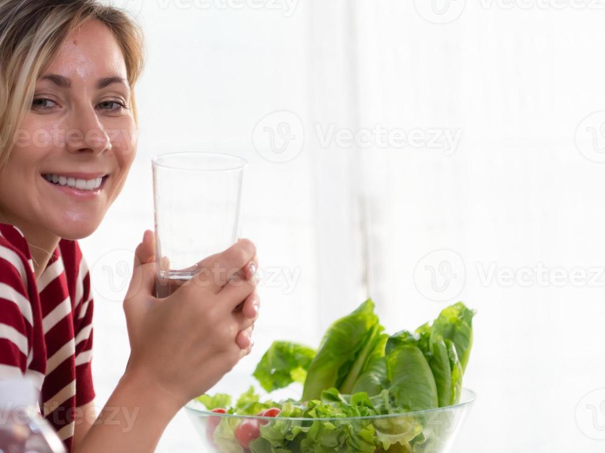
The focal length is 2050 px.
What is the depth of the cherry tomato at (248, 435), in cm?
175.6
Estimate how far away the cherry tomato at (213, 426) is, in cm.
178.3
